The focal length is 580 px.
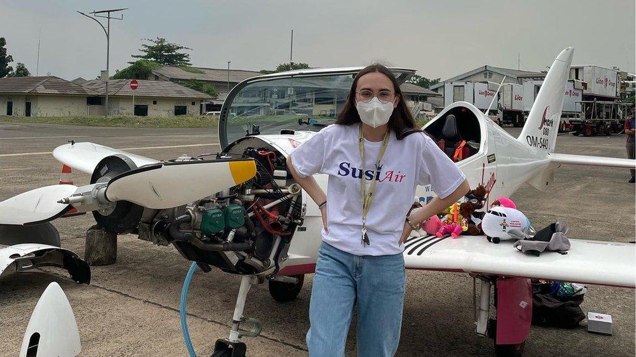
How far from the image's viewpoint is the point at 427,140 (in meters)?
2.55

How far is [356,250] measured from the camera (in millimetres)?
2383

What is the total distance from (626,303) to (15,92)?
5352 cm

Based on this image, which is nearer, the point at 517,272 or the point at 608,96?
the point at 517,272

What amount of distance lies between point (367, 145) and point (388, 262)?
1.65 ft

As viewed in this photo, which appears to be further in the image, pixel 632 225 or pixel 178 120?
pixel 178 120

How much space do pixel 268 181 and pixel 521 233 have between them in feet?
6.07

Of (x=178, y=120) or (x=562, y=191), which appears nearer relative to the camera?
(x=562, y=191)

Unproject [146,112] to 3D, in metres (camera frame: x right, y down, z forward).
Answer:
(-16.23, -6.24, 55.47)

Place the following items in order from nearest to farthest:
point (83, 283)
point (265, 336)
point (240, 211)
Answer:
1. point (240, 211)
2. point (265, 336)
3. point (83, 283)

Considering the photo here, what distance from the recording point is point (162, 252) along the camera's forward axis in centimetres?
661

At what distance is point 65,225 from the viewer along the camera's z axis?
7672mm

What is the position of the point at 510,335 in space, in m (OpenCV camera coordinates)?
(1.29, 1.05, 3.91)

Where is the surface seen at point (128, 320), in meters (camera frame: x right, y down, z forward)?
(-1.46, 1.09, 4.48)

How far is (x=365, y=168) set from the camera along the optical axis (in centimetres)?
247

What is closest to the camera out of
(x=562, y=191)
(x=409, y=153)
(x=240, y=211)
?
(x=409, y=153)

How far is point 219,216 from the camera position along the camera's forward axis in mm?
3350

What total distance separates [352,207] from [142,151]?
600 inches

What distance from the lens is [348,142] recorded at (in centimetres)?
253

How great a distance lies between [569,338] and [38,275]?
468 centimetres

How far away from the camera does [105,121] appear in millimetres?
36125

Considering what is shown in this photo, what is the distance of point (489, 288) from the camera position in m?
4.02

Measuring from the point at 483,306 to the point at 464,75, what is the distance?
6989 cm
